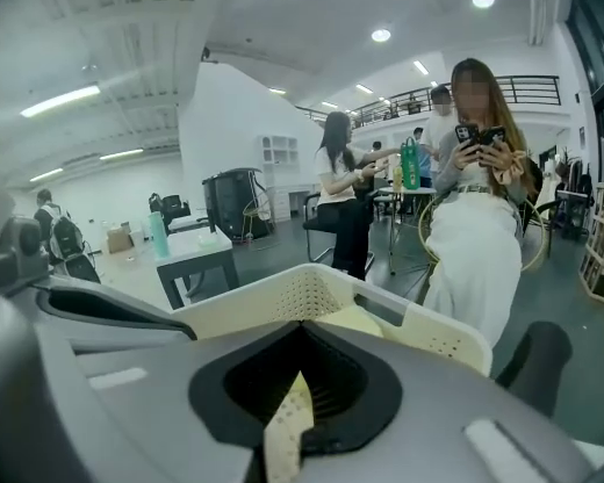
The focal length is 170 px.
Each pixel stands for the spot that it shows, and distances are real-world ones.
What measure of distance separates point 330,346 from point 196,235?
130.2 centimetres

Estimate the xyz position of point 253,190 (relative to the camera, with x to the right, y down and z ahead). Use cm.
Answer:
(-70.7, -73.9, 245.5)

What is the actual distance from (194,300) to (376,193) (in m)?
1.578

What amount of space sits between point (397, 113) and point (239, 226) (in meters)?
6.270

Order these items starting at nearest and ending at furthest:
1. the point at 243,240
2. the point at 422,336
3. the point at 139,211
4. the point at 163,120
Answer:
the point at 422,336
the point at 243,240
the point at 163,120
the point at 139,211

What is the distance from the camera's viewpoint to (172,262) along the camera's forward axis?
2.475ft

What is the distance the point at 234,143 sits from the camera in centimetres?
306.4

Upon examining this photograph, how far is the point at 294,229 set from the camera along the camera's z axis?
3075mm

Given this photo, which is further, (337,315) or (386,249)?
(386,249)

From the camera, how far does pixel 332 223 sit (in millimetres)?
1164

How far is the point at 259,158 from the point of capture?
135.97 inches

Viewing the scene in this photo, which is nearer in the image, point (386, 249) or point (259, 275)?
point (259, 275)

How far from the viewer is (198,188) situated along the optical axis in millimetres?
2501

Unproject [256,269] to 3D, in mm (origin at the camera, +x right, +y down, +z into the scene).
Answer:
(-461, 288, 1723)

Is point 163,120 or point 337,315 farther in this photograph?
point 163,120

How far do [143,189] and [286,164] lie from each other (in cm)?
423.1

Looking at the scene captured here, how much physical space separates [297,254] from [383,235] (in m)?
1.239

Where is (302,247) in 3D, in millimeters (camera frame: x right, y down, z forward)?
(7, 80, 2171)

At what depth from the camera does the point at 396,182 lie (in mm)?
1138

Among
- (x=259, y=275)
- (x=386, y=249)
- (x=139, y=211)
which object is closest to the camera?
(x=259, y=275)

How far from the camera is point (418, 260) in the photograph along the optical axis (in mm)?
1481

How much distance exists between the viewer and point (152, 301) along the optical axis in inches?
61.75

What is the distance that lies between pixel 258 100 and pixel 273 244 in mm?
3307
